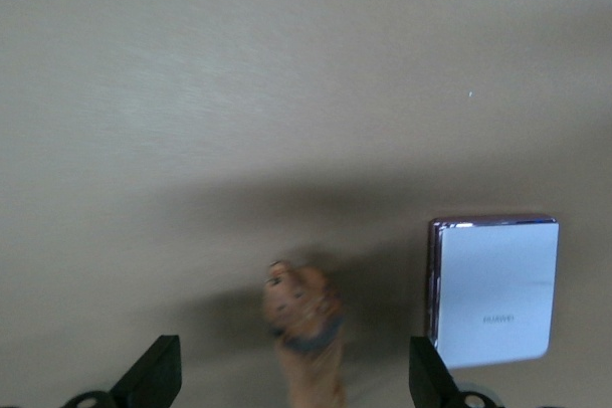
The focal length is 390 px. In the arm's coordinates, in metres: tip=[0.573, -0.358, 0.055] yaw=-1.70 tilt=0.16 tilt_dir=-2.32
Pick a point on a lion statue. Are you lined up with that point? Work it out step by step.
Lion statue: pixel (306, 350)
Spot straight below the gripper: (294, 327)
Error right in the image ≈ 0.006 m
Error up in the image ≈ -0.012 m
Image right, in the arm's axes = (cos(yaw), sin(yaw)) = (cos(-1.70), sin(-1.70)) = (-0.129, -0.992)
Image up, in the arm's axes = (-sin(yaw), cos(yaw)) = (0.992, -0.129)
Move = error right · image right + error up · image up = 0.006 · (-0.129, -0.992) + (-0.012) · (0.992, -0.129) = (-0.013, -0.004) m
New position = tip + move = (0.573, -0.358) + (-0.013, -0.004) = (0.560, -0.362) m
Distance to move = √((-0.013)² + (-0.004)²) = 0.014 m
Lined up (within 0.02 m)? 0.014 < 0.02, so yes
